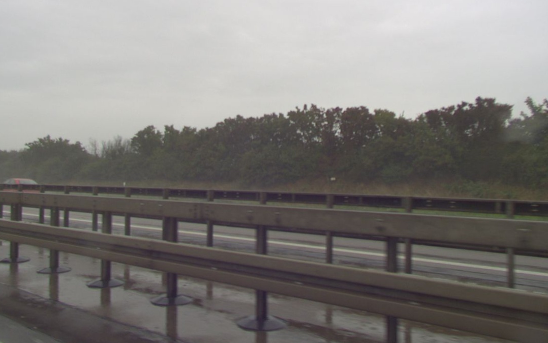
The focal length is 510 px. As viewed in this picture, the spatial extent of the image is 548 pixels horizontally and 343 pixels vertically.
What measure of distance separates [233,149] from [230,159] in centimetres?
72

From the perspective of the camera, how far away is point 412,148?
30010 mm

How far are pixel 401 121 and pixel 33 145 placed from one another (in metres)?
45.4

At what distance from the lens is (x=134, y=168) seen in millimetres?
44853

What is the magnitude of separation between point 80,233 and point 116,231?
3.18ft

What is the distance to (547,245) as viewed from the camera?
129 inches

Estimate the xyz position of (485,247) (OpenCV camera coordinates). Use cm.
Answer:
(139, 49, 347)

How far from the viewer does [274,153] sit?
3614 cm

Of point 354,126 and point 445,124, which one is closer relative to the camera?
point 445,124

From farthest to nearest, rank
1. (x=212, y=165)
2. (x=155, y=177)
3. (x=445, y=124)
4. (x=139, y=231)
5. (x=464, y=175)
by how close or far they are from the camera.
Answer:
(x=155, y=177) > (x=212, y=165) > (x=445, y=124) > (x=464, y=175) > (x=139, y=231)

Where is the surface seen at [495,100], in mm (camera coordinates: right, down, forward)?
(12694, -3990, 30037)

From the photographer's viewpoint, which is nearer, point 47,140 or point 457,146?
point 457,146

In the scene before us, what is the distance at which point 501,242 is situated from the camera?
11.4ft

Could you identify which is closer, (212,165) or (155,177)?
(212,165)

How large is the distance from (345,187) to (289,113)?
22.0ft

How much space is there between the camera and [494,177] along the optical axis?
90.1 ft

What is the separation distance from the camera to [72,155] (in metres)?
57.6

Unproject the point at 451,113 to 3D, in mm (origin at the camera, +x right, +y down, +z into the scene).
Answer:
(10926, -3511, 32069)

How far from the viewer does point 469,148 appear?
29.3 m

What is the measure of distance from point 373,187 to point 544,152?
9161 millimetres

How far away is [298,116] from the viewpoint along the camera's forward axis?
117 feet

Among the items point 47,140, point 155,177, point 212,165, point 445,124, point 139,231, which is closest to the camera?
point 139,231

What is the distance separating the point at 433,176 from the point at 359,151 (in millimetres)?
5214
